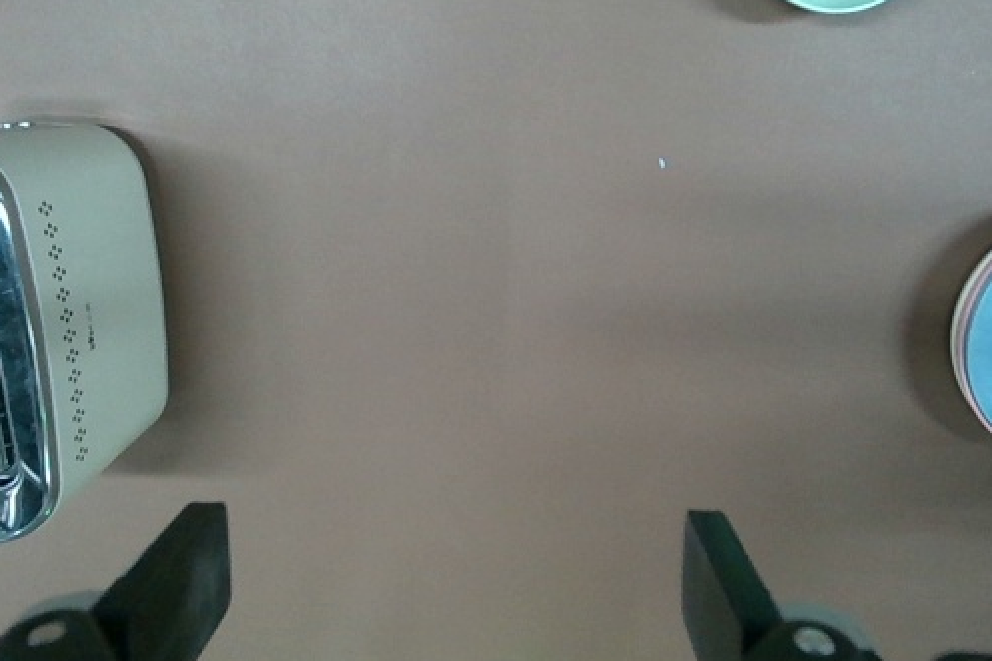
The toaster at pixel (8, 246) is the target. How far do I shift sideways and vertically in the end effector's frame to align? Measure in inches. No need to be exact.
Left 11 inches / up 2 inches.
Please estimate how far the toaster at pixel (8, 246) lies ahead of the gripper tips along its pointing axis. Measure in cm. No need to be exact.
27 centimeters.
